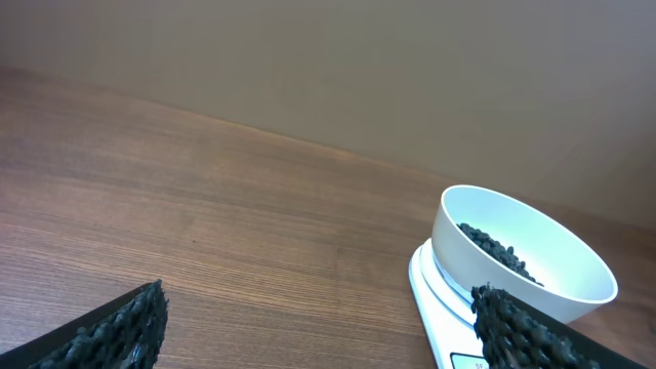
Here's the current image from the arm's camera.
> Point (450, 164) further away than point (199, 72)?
Yes.
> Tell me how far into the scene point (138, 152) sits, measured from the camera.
17.1 inches.
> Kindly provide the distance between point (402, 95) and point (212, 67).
12.9 inches.
